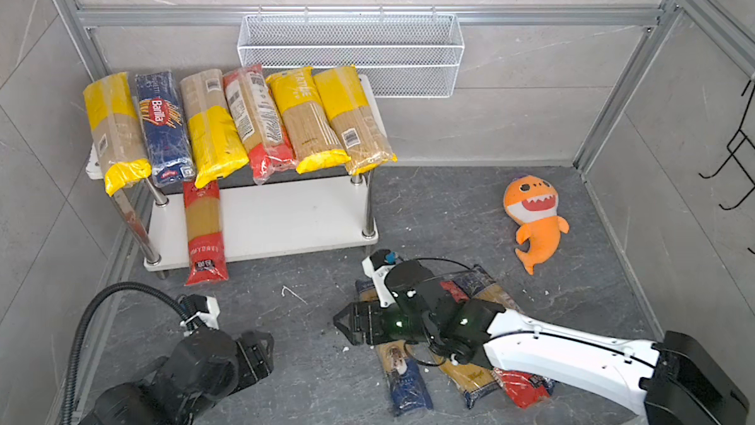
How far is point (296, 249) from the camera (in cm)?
98.5
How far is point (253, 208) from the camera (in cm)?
106.1
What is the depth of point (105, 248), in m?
1.075
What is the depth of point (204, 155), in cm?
72.2
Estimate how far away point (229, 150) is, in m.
0.722
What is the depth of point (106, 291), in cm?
54.4
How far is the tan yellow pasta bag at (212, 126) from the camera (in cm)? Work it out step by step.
Endpoints: (187, 132), (237, 121)
Real size ≈ 8.5 cm
Size in the image = sqrt((237 - 187)^2 + (132 - 121)^2) = 51 px
Focal length ≈ 460 px
Distance = focal length * real size / size in the image = 460 * 8.5 / 51 = 76.7 cm
